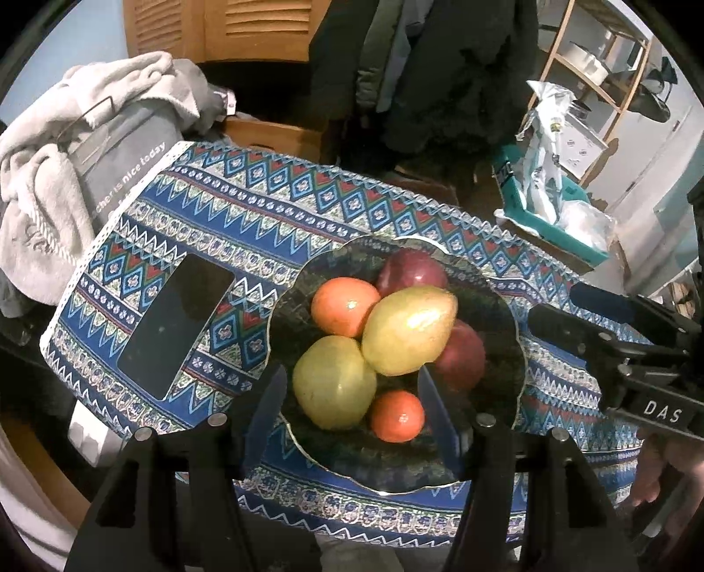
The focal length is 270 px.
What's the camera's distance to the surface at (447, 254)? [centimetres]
The camera is 27.6 centimetres from the surface at (447, 254).
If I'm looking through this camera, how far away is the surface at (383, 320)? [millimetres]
Approximately 186 millimetres.
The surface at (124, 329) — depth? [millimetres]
Maybe 218 millimetres.
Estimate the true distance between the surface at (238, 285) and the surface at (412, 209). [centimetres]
The distance is about 23.8 centimetres.
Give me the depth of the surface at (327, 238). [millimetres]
318 millimetres.
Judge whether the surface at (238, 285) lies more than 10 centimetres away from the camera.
Yes
